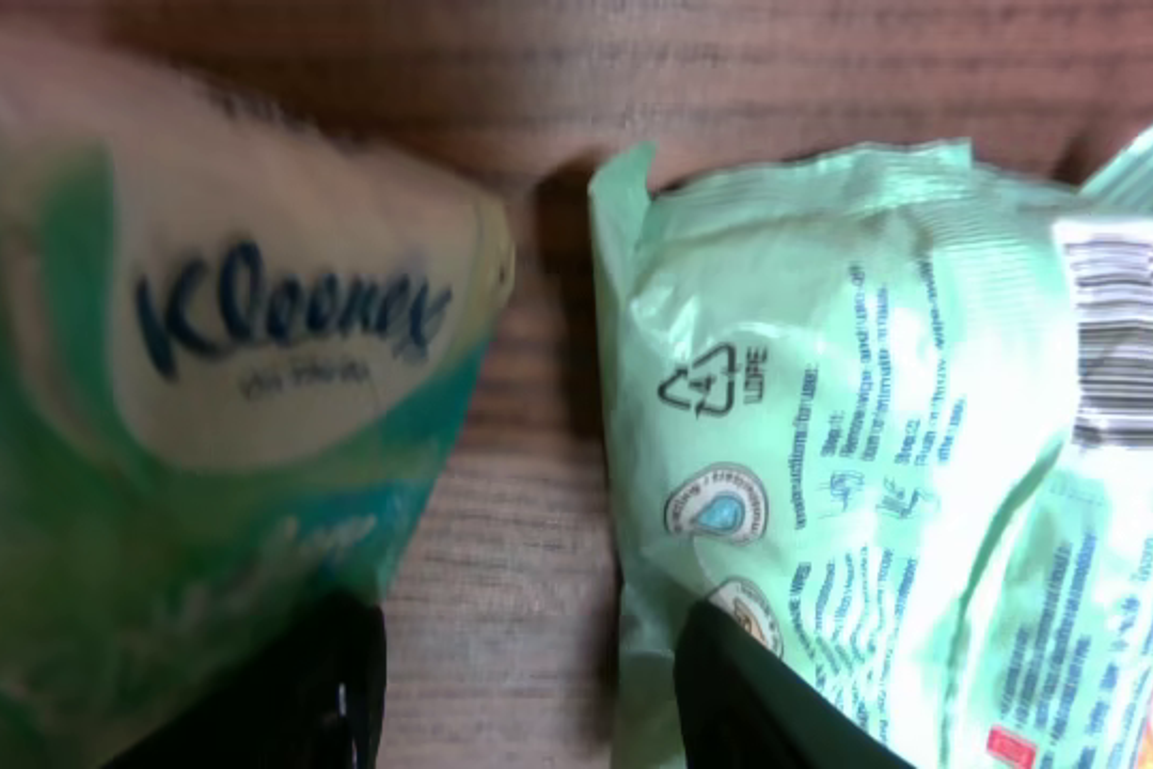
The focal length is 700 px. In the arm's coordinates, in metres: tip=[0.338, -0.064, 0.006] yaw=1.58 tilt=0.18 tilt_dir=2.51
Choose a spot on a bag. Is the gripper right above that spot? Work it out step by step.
Bag: pixel (899, 355)
Spot straight below the gripper: (509, 572)
Gap right in the image ~ 0.047 m
Gap up in the image ~ 0.040 m
Image right, in the arm's axes = (cos(yaw), sin(yaw)) = (cos(1.58), sin(1.58)) = (-0.009, 1.000)
Image up, in the arm's axes = (-sin(yaw), cos(yaw)) = (-1.000, -0.009)
Move = gap right * image right + gap up * image up = 0.047 * (-0.009, 1.000) + 0.040 * (-1.000, -0.009) = (-0.040, 0.047) m
Goal = tip + move = (0.338, -0.064) + (-0.040, 0.047) = (0.298, -0.017) m
Distance to move = sqrt((-0.040)**2 + 0.047**2) = 0.062 m
Lined up (within 0.02 m)? 0.062 >= 0.02, so no
